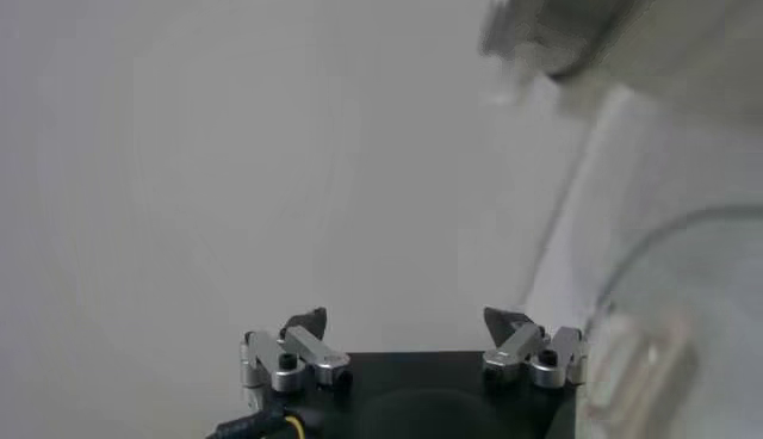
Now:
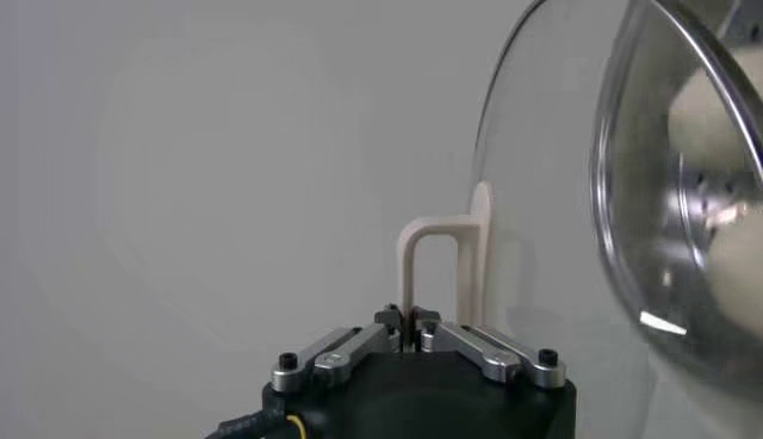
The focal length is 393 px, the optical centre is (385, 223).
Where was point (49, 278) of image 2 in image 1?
[56, 63]
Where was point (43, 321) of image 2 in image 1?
[42, 101]
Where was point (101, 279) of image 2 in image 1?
[101, 74]
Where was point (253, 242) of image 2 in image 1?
[236, 68]
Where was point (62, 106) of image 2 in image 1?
out of view
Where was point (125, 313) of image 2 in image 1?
[115, 108]
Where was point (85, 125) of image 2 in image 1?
out of view
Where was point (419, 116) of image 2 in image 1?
out of view
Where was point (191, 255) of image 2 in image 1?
[182, 68]
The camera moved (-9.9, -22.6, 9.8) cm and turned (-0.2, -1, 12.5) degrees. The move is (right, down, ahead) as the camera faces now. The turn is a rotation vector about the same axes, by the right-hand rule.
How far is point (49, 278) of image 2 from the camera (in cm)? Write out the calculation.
In image 1: (56, 63)
Lens distortion: small
With the camera's turn undone = (56, 63) rotated by (0.2, 1, -12.5) degrees = (41, 137)
Shift in y = 137 - 278 = -141 px
Pixels from centre = 137 - 223 = -86 px
Depth = (focal length * move down - pixels from centre * move ahead) / shift = (393 * (-22.6) - (-86) * 9.8) / (-141) = (-8881.8 - (-842.8)) / (-141) = -8039 / (-141) = 57.0 cm
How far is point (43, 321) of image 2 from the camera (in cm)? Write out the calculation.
In image 1: (42, 101)
Lens distortion: small
With the camera's turn undone = (42, 101) rotated by (0.2, 1, -12.5) degrees = (36, 177)
Shift in y = 177 - 321 = -144 px
Pixels from centre = 177 - 223 = -46 px
Depth = (focal length * move down - pixels from centre * move ahead) / shift = (393 * (-22.6) - (-46) * 9.8) / (-144) = (-8881.8 - (-450.8)) / (-144) = -8431 / (-144) = 58.5 cm
